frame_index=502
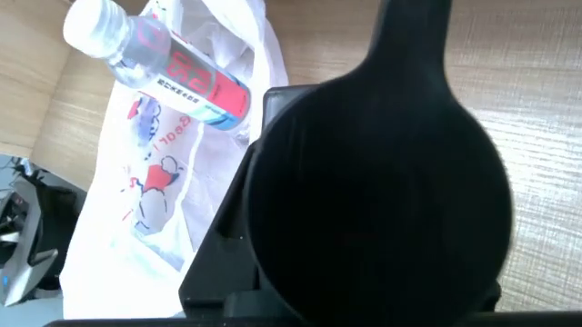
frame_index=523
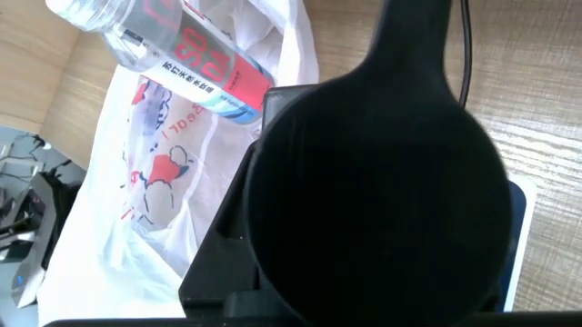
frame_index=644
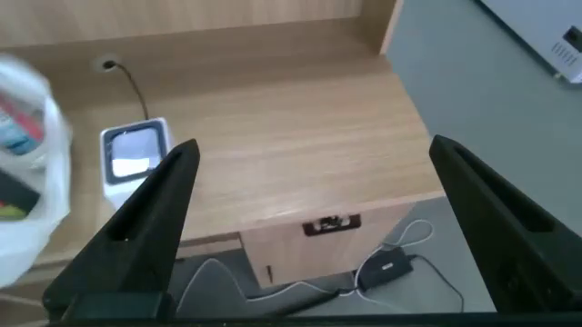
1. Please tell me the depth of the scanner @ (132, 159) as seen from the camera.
40.0 cm
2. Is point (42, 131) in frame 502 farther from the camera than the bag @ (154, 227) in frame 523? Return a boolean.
true
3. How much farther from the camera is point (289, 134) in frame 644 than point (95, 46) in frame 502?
32.8 cm
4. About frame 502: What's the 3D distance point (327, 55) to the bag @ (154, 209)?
28.7 cm
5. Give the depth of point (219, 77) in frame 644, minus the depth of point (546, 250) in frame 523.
40.5 cm
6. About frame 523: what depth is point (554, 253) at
17.8 cm
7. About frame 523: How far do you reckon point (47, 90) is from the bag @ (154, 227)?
44.1 cm
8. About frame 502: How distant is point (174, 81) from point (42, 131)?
54.1 cm
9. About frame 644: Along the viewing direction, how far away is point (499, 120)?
159.3 cm
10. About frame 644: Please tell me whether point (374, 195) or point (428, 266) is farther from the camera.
point (428, 266)
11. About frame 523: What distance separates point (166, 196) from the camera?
35.0 cm
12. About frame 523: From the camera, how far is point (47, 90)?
57.1 cm
